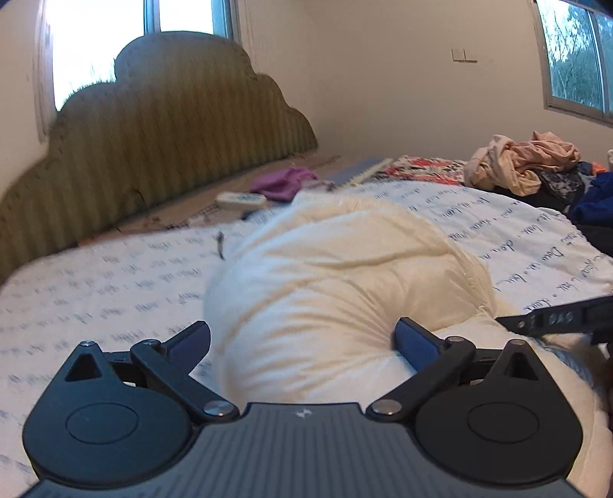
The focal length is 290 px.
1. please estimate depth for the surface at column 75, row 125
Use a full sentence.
The z-distance from the camera to the surface at column 75, row 125 is 67.0 cm.
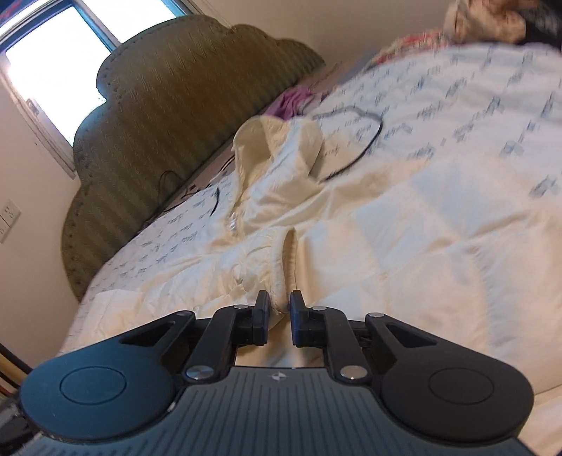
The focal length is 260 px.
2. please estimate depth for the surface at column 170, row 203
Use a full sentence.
The z-distance from the camera to the surface at column 170, row 203 is 103.9 cm.
